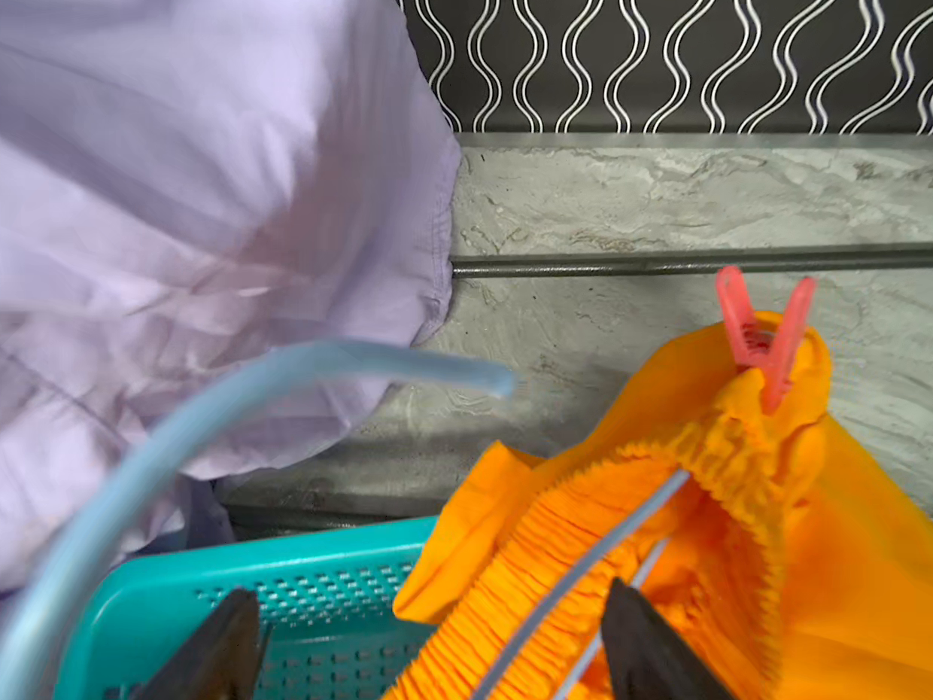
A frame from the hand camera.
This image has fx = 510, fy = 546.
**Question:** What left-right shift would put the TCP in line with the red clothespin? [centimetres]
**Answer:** 13.0 right

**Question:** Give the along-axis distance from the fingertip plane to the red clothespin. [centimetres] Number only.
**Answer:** 11.4

